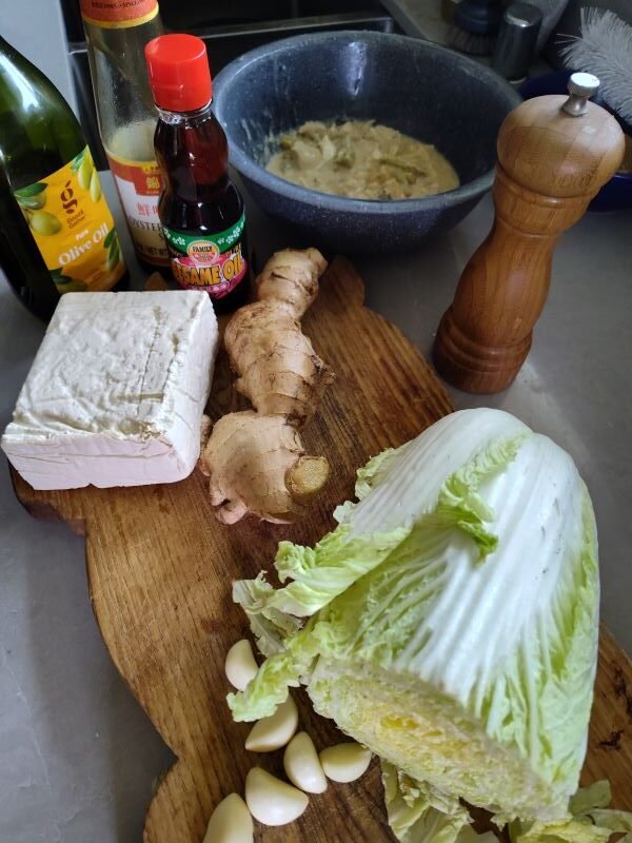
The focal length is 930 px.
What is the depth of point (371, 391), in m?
0.532
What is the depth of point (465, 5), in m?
0.738
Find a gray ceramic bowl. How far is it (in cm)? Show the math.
Location: (363, 93)
Edges: (216, 114), (494, 139)
Size in pixels = sqrt((494 - 216)**2 + (139 - 114)**2) = 279 px
Real size ~ 18.0 cm
Distance = focal length * real size / size in pixels = 930 * 18.0 / 279 = 60.0 cm
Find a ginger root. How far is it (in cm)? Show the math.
Location: (276, 398)
Edges: (255, 514), (289, 249)
Size in pixels = sqrt((289 - 255)**2 + (514 - 249)**2) = 267 px
Real size ~ 14.5 cm
Distance = focal length * real size / size in pixels = 930 * 14.5 / 267 = 50.5 cm
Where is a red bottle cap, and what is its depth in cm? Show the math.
Location: (179, 72)
Edges: (168, 35), (191, 111)
Size in pixels = sqrt((191 - 168)**2 + (111 - 35)**2) = 79 px
Real size ~ 3.8 cm
Distance = focal length * real size / size in pixels = 930 * 3.8 / 79 = 44.7 cm
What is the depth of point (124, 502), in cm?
49.3
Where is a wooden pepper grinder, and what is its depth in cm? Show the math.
Location: (526, 231)
Edges: (462, 389), (589, 76)
Size in pixels = sqrt((589 - 462)**2 + (389 - 76)**2) = 338 px
Real size ~ 16.6 cm
Distance = focal length * real size / size in pixels = 930 * 16.6 / 338 = 45.7 cm
